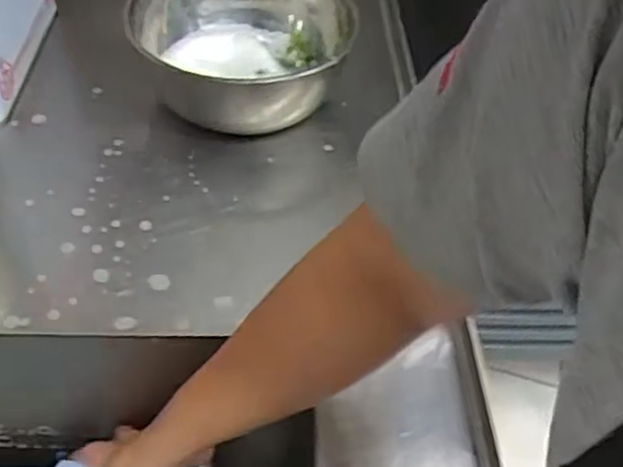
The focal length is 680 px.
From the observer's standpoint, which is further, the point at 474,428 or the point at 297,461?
the point at 297,461

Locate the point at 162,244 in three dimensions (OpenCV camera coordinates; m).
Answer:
(-0.119, 0.009, 0.531)

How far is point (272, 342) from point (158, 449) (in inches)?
5.11

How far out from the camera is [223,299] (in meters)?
0.503

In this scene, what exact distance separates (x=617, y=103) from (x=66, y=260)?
1.444 feet

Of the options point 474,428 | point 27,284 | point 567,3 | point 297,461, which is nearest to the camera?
point 567,3

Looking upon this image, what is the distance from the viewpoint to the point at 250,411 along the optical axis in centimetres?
40.8

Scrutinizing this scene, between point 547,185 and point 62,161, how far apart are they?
1.583ft

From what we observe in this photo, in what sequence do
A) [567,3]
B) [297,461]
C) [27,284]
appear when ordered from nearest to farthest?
[567,3]
[27,284]
[297,461]

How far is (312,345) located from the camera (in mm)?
375

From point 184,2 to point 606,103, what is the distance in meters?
0.577

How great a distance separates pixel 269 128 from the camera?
625 mm

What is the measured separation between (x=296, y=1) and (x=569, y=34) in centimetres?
55.8

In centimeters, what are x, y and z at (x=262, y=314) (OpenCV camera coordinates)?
(-2.9, 4.8, 39.6)

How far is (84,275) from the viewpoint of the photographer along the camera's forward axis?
50.8 cm

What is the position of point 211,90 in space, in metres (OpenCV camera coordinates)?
(-0.085, -0.120, 0.573)

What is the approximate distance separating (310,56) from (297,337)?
0.393 meters

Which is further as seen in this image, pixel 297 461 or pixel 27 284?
pixel 297 461

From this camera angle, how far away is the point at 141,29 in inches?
26.36

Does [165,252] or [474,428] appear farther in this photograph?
[165,252]

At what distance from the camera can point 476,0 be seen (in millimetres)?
850

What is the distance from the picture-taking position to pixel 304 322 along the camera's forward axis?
37.3 cm

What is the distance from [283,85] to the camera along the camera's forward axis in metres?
0.577
